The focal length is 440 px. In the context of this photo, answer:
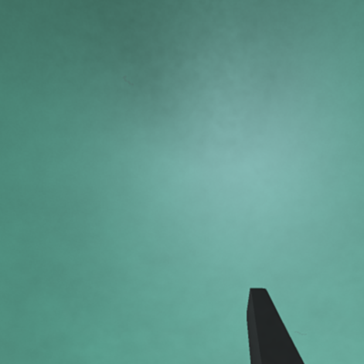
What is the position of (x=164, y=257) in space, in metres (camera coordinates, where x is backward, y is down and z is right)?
(-0.222, 0.038, -0.009)

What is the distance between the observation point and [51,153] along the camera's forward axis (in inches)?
7.33

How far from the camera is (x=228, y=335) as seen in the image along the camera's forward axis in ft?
0.853

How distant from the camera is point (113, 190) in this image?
197 millimetres

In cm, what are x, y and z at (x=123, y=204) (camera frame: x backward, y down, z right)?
(-20.2, 1.0, -2.6)

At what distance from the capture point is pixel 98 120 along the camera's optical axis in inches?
6.97

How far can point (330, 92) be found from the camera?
0.170m

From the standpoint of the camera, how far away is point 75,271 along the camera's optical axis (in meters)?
0.227

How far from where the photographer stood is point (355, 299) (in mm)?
242

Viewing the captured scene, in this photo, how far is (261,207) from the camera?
0.667 feet

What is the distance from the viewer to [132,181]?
0.195m

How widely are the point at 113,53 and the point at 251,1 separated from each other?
52mm

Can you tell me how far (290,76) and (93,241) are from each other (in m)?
0.120

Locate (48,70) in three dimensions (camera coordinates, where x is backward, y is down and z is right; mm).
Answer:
(-165, -41, -49)
